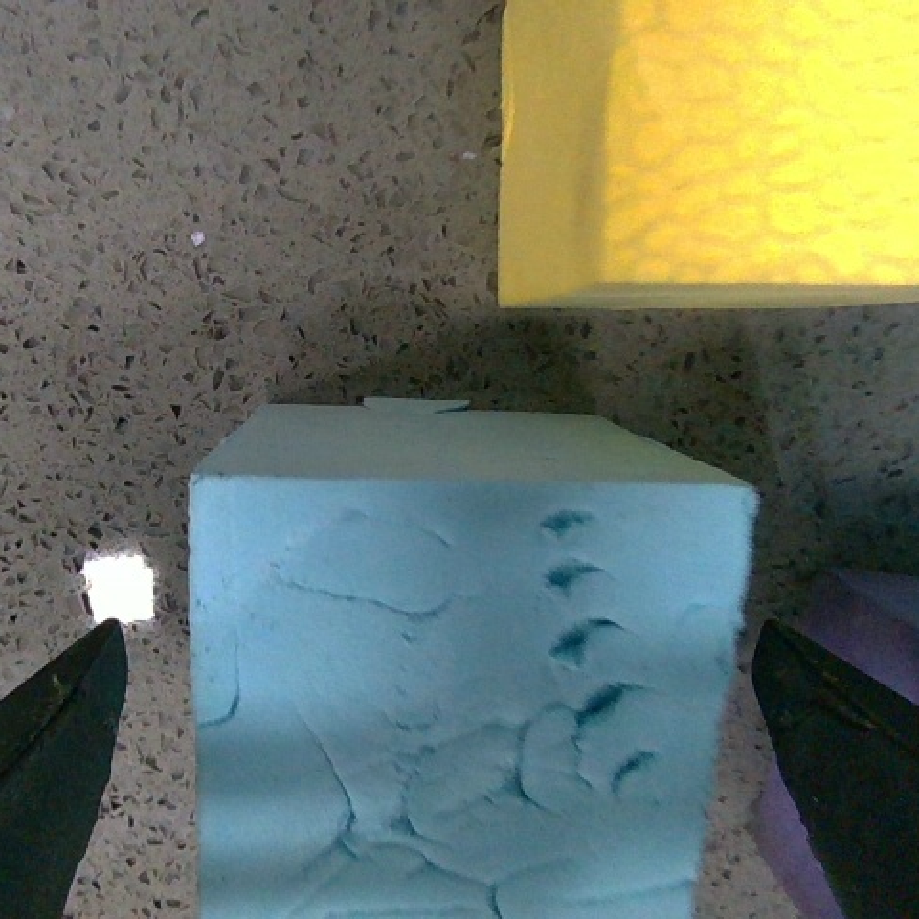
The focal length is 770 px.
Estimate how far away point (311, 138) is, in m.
0.122
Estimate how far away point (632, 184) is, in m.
0.063
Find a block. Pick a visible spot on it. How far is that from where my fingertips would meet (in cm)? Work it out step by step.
Where the fingertips would meet: pixel (423, 640), depth ≈ 10.0 cm
Block: pixel (466, 617), depth ≈ 7.6 cm
Ahead = object depth - fingertip depth = 7.6 - 10.0 = -2.4 cm
Right of the fingertips ≈ 0.2 cm
Down from the fingertips ≈ -0.8 cm
Distance = √(ahead² + right² + down²) = √((-2.4)² + 0.2² + (-0.8)²) = 2.5 cm
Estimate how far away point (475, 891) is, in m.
0.081
